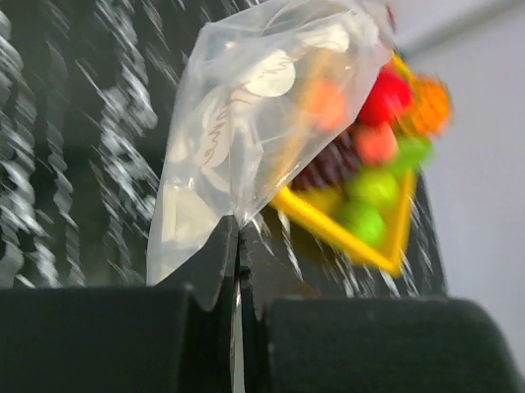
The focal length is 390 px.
Input: how wide is the green fruit at (x=375, y=186), more than 2.3 cm? Return JSON.
Output: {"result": true}
Input: How long is the green fruit at (x=375, y=186) at its longest point, in cm? Return JSON.
Output: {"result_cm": 8.2}
Input: Do you think the green fruit at (x=375, y=186) or the yellow tray is closer to the camera? Return JSON.
Output: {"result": "yellow tray"}
Input: How far is the yellow tray at (x=307, y=208) from the green fruit at (x=375, y=186), in cm? Return JSON.
Output: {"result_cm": 14.3}
